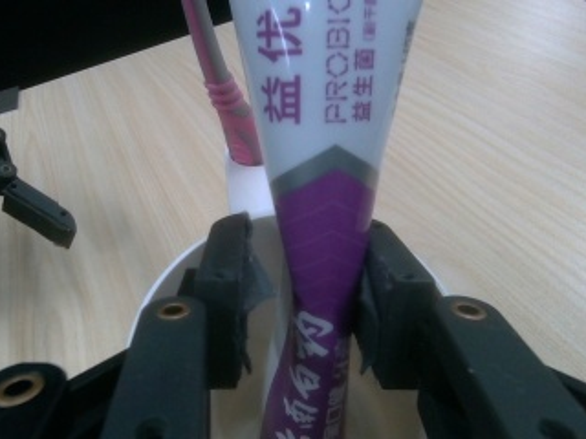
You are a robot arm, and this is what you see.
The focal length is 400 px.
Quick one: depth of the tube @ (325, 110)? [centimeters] 5.9 centimeters
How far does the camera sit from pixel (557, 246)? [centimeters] 22.1 centimeters
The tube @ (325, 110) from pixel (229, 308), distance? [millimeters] 37 millimeters
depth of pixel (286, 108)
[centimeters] 5.9 centimeters
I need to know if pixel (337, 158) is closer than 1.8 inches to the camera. No
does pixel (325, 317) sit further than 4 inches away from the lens No
